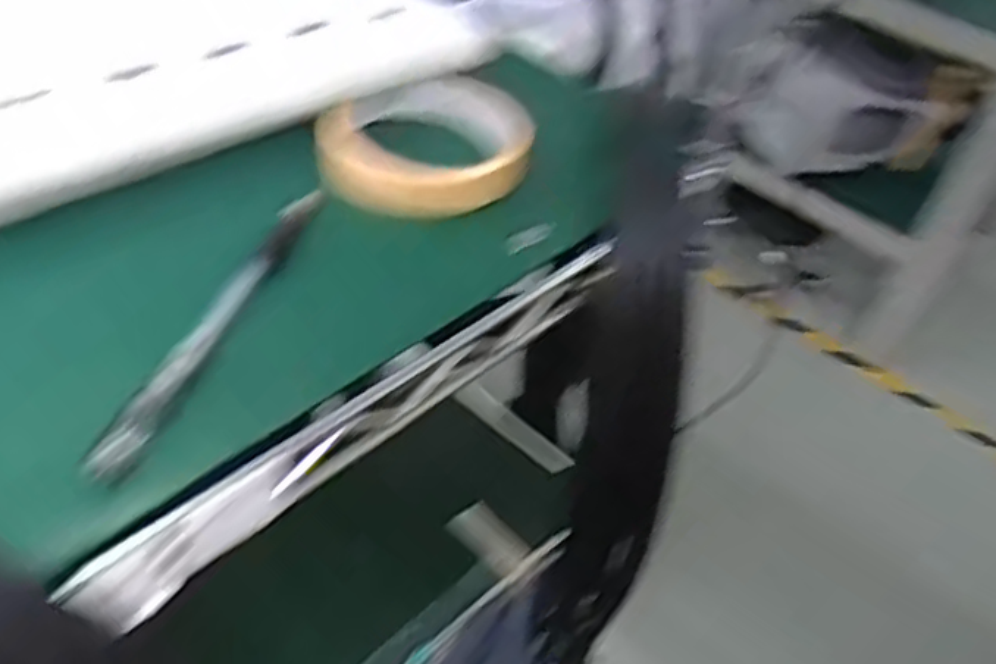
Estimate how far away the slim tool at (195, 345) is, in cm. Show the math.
Opposite edges: (319, 188), (94, 481)
True span across the view ≈ 13.8 cm
Apparent span = √((319 − 94)² + (481 − 188)²) = 369 px
Focal length ≈ 920 px
Distance from the camera = focal length × true span ÷ apparent span = 920 × 13.8 ÷ 369 = 34.4 cm
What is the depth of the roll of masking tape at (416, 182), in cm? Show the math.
Opposite edges: (319, 174), (535, 127)
True span across the view ≈ 10.6 cm
Apparent span = √((535 − 319)² + (174 − 127)²) = 221 px
Distance from the camera = focal length × true span ÷ apparent span = 920 × 10.6 ÷ 221 = 44.1 cm
